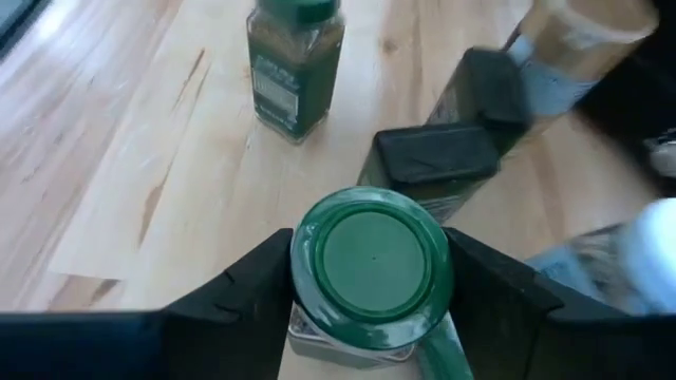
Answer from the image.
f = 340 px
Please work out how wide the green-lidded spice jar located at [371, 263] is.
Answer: 4.2 centimeters
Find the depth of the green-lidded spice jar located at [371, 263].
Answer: 8.7 centimeters
